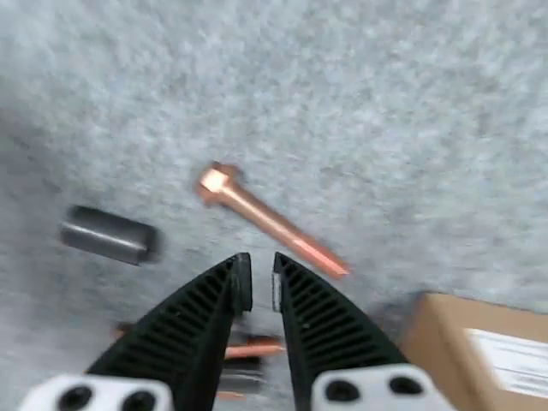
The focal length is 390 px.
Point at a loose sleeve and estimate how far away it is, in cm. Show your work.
Position in the image: (108, 235)
Edges: (63, 221), (161, 251)
Apparent size = √((161 − 63)² + (251 − 221)²) = 102 px
True size ≈ 4.1 cm
Distance from the camera = focal length × true size ÷ apparent size = 390 × 4.1 ÷ 102 = 15.7 cm
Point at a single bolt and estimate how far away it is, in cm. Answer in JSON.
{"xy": [270, 221], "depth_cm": 15.3}
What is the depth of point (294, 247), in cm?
15.4
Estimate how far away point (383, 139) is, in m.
0.14
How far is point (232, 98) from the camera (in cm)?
14.2
